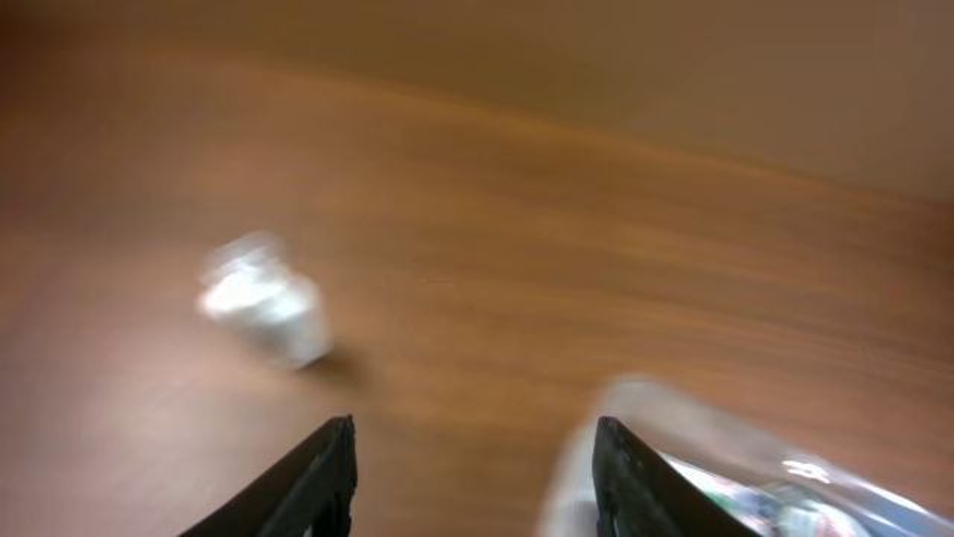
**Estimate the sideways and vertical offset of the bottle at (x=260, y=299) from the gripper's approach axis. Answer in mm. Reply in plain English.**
It's 135 millimeters left and 76 millimeters down.

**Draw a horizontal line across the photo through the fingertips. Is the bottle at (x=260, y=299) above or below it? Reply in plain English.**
The bottle at (x=260, y=299) appears above the fingertips in the photo.

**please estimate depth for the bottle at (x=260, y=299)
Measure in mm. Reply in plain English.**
The bottle at (x=260, y=299) sits about 299 millimeters away.

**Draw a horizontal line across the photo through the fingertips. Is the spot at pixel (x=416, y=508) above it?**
No.

